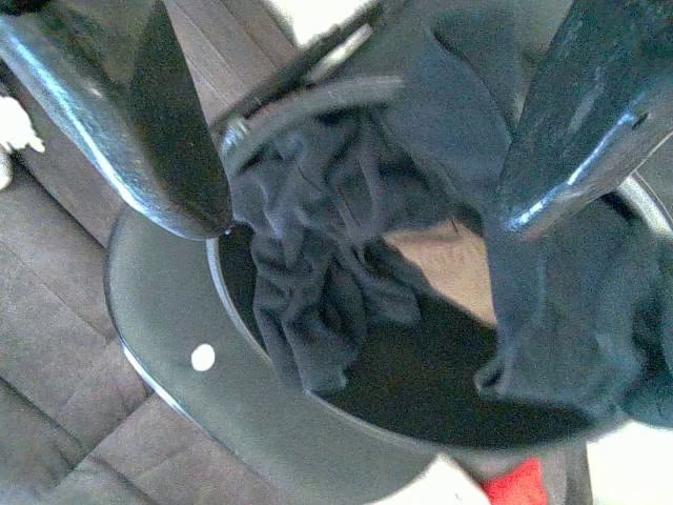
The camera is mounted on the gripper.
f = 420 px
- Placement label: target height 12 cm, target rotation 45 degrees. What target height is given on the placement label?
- The target height given is 12 cm.
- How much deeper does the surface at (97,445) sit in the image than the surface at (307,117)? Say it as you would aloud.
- twenty-seven inches
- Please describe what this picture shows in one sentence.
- The picture shows a robot gripper's two dark fingers above a grey, rounded container with dark cloth in and over it, set on a grey-brown surface with visible lines.
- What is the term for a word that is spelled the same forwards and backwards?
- Such a word is called a palindrome.
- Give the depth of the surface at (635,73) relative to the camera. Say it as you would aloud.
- two inches
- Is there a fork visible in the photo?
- No, there is no fork visible in the photo.
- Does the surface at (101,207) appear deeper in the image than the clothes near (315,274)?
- yes
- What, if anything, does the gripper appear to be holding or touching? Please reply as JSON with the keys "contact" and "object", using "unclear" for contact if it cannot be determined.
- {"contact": "unclear", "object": "dark cloth"}
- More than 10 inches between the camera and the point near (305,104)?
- no
